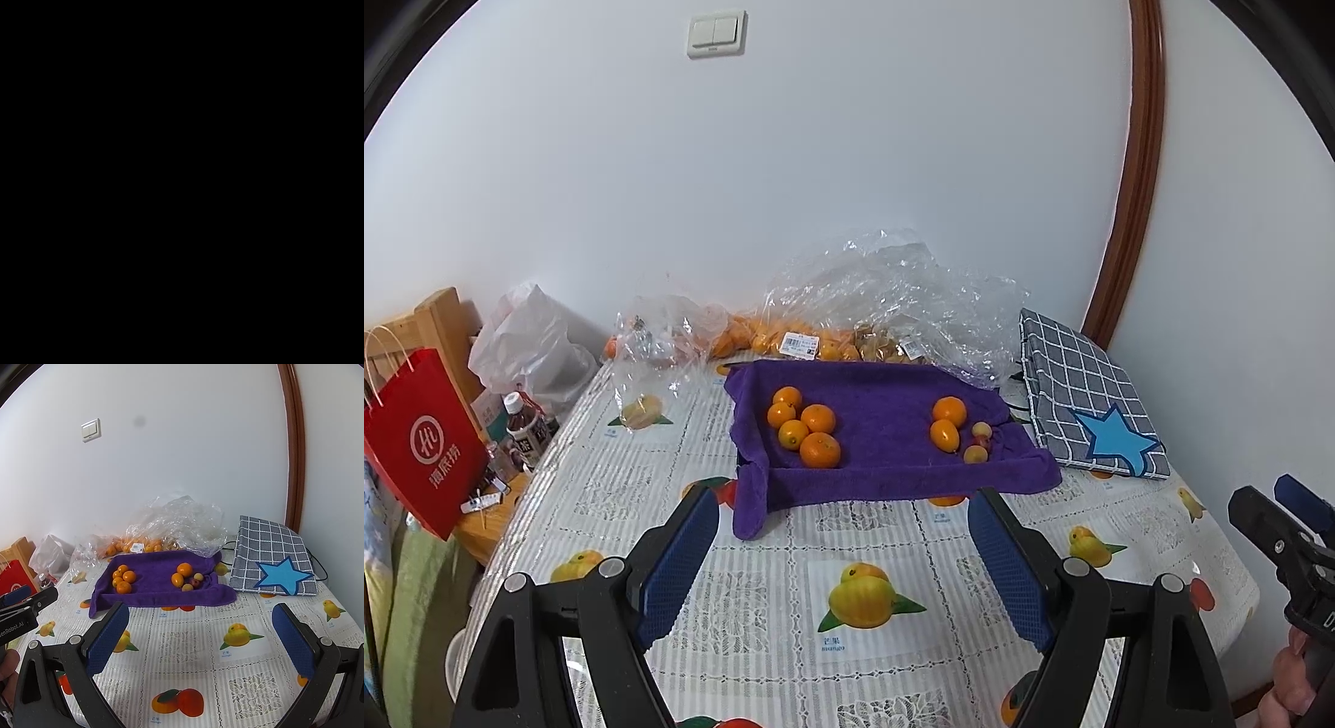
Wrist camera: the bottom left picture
Figure out the depth difference between the spot at x=74, y=611 and the closer spot at x=141, y=675
Answer in cm.
By about 15.4cm.
Find the distance between the purple towel seen at x=155, y=584 and the camera. Answer in cm.
The purple towel seen at x=155, y=584 sits about 46.4cm away.
Which is farther away in this picture, the spot at x=229, y=695 or the blue star seen at x=284, y=577?
Farther: the blue star seen at x=284, y=577
How far from the camera would you say the spot at x=182, y=414 is (cm)?
Its depth is about 50.2cm.
For the log: distance between the purple towel seen at x=155, y=584 and the blue star seen at x=284, y=577 (cm)?
I get 34.9cm.
Distance, the spot at x=148, y=651 to the spot at x=229, y=695 (cm)?
Straight line: 17.2cm.
Which is closer to where the photo was taken from, the spot at x=108, y=437 or the spot at x=140, y=649?
The spot at x=140, y=649 is the nearer one.
Can you estimate how far the spot at x=140, y=649 is from the spot at x=182, y=414 (cm)?
I'd say 72.0cm.
